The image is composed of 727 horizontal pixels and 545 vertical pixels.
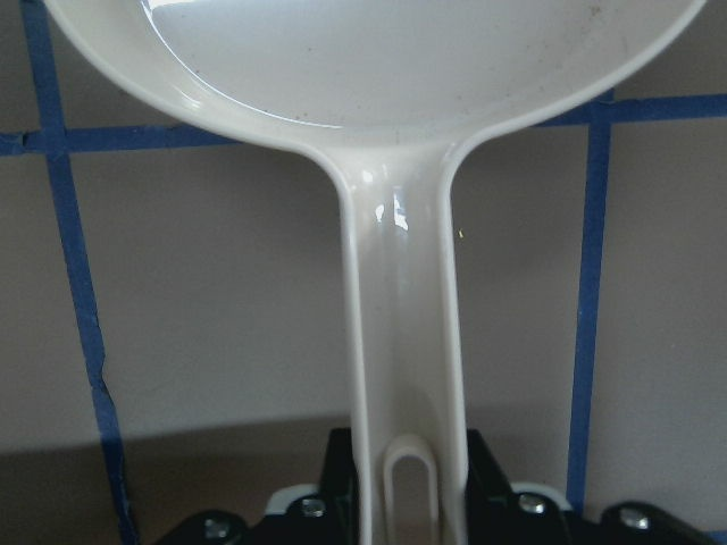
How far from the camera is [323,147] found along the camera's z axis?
149mm

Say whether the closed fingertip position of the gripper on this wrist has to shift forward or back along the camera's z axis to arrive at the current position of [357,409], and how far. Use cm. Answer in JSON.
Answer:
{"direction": "back", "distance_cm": 2.0}

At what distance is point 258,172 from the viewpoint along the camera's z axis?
0.230 m

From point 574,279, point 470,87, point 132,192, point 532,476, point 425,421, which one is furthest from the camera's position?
point 532,476

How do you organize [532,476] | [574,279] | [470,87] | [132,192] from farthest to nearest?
[532,476] → [574,279] → [132,192] → [470,87]

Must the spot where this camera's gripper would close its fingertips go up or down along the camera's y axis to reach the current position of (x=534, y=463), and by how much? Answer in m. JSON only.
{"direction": "down", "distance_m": 0.042}

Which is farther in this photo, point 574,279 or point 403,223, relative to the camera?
point 574,279

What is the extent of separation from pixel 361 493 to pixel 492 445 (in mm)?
155

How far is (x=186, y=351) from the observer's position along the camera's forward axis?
249 mm

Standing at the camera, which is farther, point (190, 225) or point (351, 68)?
point (190, 225)

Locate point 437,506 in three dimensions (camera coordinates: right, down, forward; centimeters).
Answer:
(1.9, 6.2, 14.0)

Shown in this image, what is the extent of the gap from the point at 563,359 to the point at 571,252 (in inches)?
2.12

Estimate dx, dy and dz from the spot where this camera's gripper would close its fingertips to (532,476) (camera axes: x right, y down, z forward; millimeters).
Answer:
(75, 49, 116)

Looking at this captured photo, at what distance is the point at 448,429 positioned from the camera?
14.0 cm

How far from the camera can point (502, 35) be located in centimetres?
18.0

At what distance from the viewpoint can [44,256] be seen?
235 millimetres

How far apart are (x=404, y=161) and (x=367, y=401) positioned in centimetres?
6.7

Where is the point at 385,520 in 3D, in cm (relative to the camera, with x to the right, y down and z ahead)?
(0.5, 6.6, 14.0)

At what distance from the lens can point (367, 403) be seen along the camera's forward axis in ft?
0.471

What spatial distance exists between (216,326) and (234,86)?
110mm

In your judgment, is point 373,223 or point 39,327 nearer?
point 373,223

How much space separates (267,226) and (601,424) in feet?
0.639

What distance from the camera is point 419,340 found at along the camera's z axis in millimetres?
145

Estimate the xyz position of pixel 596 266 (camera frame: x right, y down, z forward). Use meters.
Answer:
(0.109, -0.003, 0.249)

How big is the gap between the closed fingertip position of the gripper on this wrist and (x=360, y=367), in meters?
0.040

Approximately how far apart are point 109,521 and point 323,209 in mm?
196

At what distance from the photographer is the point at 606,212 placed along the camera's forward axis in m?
0.243
